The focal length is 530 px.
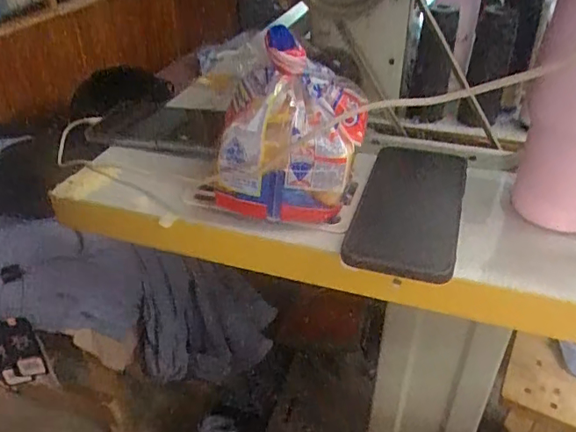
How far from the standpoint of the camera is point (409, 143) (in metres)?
0.494

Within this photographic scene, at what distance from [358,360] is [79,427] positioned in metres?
0.569

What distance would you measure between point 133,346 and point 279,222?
1.725 ft

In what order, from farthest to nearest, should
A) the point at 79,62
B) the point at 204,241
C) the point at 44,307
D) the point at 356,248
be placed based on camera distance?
the point at 79,62 > the point at 44,307 > the point at 204,241 > the point at 356,248

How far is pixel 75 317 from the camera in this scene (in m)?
0.712

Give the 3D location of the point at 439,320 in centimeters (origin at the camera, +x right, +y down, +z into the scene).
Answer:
(15.0, 10.4, 52.1)

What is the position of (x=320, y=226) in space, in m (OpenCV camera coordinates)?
(0.026, 0.009, 0.416)

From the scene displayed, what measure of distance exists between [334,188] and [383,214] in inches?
1.65

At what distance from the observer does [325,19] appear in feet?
1.673

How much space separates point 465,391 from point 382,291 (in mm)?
242

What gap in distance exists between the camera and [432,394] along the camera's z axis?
0.582 metres

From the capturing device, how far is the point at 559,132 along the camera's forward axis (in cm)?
35.8

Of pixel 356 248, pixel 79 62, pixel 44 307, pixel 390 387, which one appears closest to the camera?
pixel 356 248

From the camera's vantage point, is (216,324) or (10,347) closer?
(10,347)

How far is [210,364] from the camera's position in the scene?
0.940m

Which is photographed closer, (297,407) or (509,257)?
(509,257)

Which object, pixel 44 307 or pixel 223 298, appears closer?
pixel 44 307

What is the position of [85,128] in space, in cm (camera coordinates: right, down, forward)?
(-21.1, -9.1, 54.8)

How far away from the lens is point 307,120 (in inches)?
15.38

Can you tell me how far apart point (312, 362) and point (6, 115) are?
0.777 metres

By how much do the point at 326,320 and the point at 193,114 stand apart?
547 mm

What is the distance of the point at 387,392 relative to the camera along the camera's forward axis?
611mm

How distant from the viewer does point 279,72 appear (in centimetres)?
40.5
